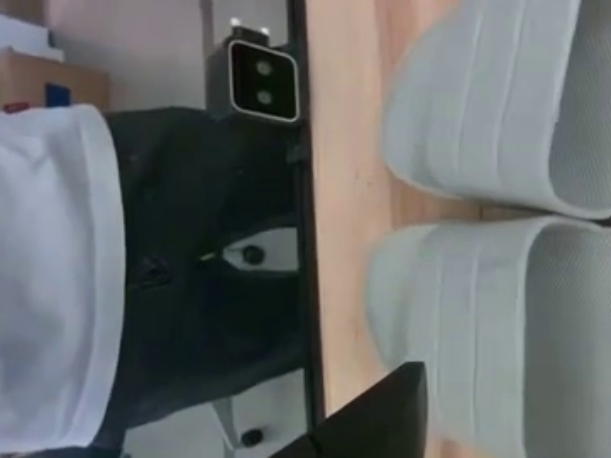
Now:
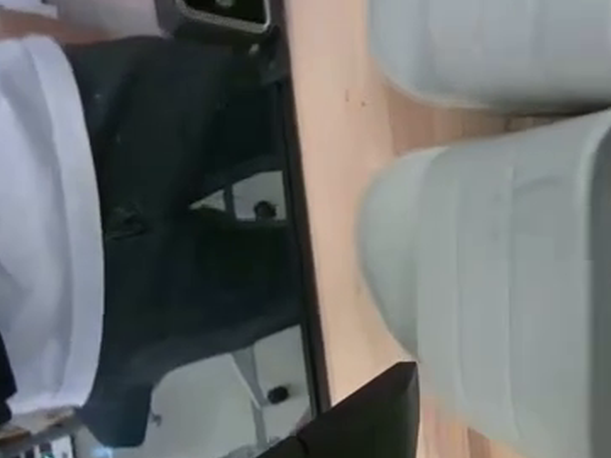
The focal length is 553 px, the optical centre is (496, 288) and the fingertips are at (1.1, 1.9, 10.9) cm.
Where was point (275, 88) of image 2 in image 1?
[297, 166]
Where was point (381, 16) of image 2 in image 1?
[390, 126]
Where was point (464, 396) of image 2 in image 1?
[440, 410]
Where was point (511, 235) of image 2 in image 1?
[477, 294]
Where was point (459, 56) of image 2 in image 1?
[445, 166]
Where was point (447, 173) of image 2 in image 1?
[435, 246]
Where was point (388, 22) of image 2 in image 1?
[395, 132]
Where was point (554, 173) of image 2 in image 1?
[506, 255]
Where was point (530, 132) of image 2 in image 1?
[493, 224]
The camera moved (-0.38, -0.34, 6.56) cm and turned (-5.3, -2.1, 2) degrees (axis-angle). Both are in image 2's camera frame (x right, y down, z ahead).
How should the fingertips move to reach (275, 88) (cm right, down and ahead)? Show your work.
Same point in image 1: (297, 166)
Lens distortion: small
Without the rotation = (297, 166) rotated by (5.3, 2.1, -2) degrees = (310, 120)
Parallax in x = 310 - 275 = 35 px
Pixels from centre = 310 - 496 = -186 px
Depth = (focal length * move right - pixels from centre * move ahead) / parallax = (553 * (-0.38) - (-186) * 6.56) / 35 = (-210.14 - (-1220.16)) / 35 = 1010.02 / 35 = 28.9 cm
Right of the camera ~ -11.7 cm
Down from the camera ~ -10.6 cm
Offset = (right, down, depth) - fingertips = (-11.7, -10.6, 28.9) - (1.1, 1.9, 10.9) = (-12.8, -12.5, 18.0) cm
Between the fingers? no
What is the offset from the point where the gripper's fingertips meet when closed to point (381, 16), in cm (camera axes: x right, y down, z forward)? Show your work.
Same point in image 1: (390, 126)
Lens distortion: small
Without the rotation = (390, 126) rotated by (5.3, 2.1, -2) degrees = (401, 74)
Parallax in y = 74 - 16 = 58 px
Pixels from centre = 74 - 288 = -214 px
Depth = (focal length * move down - pixels from centre * move ahead) / parallax = (553 * (-0.34) - (-214) * 6.56) / 58 = (-188.02 - (-1403.84)) / 58 = 1215.82 / 58 = 21.0 cm
Right of the camera = (x - centre x) * depth / focal length = (381 - 496) * 21.0 / 553 = -4.4 cm
Down from the camera = (y - centre y) * depth / focal length = (16 - 288) * 21.0 / 553 = -10.3 cm
Offset = (right, down, depth) - fingertips = (-4.4, -10.3, 21.0) - (1.1, 1.9, 10.9) = (-5.5, -12.2, 10.1) cm
Between the fingers? no
